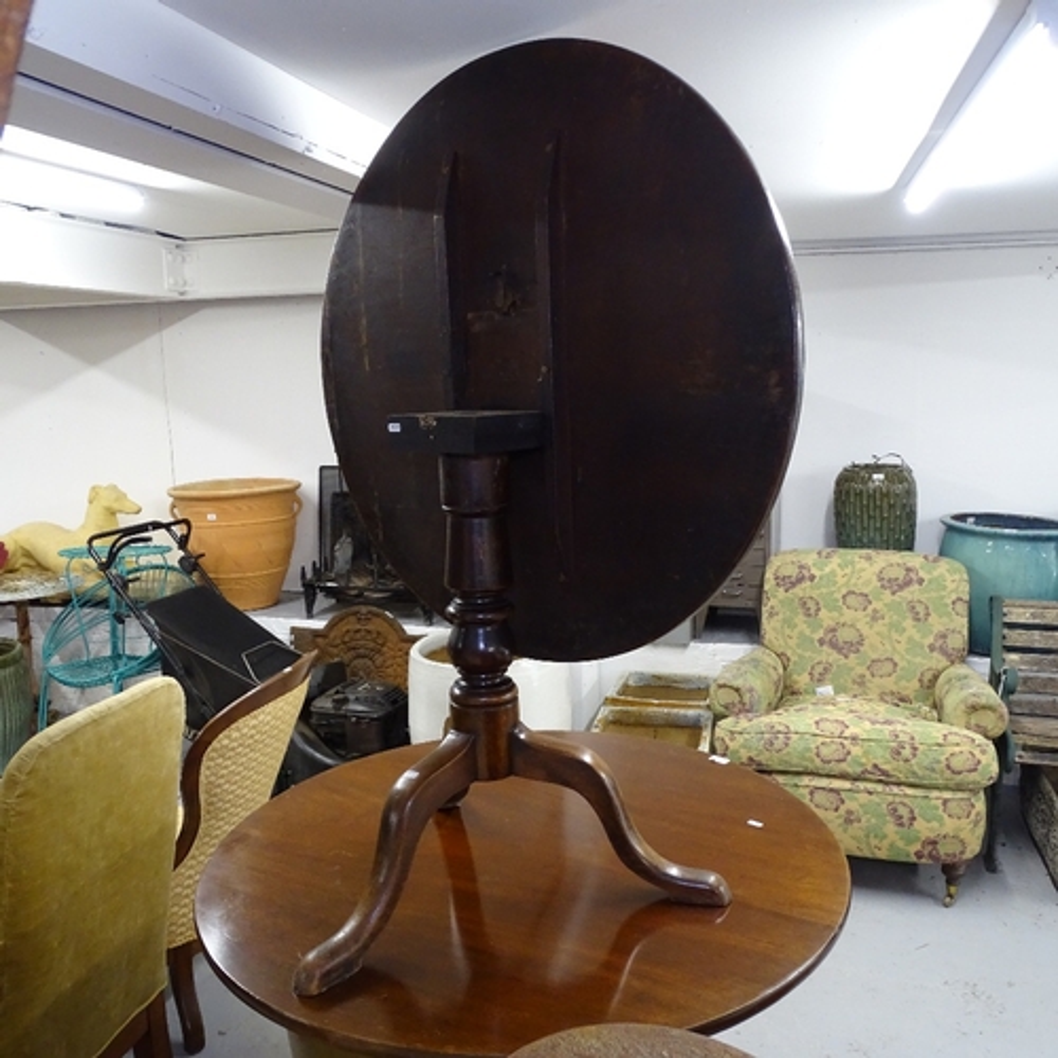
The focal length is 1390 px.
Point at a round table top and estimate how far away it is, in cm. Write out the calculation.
Pixel: (574, 331)
Edges: (523, 43), (621, 652)
Size in the image = √((621 − 523)² + (652 − 43)²) = 617 px
Physical size ≈ 76.8 cm
Depth = focal length × physical size ÷ size in the image = 1390 × 76.8 ÷ 617 = 173.0 cm
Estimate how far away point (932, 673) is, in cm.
418.5
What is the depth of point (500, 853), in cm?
185.1
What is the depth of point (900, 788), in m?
3.69
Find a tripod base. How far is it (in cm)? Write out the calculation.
Pixel: (443, 794)
Edges: (303, 959), (621, 798)
Size in the image = √((621 − 303)² + (959 − 798)²) = 356 px
Physical size ≈ 45.0 cm
Depth = focal length × physical size ÷ size in the image = 1390 × 45.0 ÷ 356 = 175.7 cm
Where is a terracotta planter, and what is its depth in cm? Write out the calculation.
Pixel: (242, 534)
Edges: (216, 479), (274, 604)
Size in the image = √((274 − 216)² + (604 − 479)²) = 138 px
Physical size ≈ 48.0 cm
Depth = focal length × physical size ÷ size in the image = 1390 × 48.0 ÷ 138 = 483.5 cm
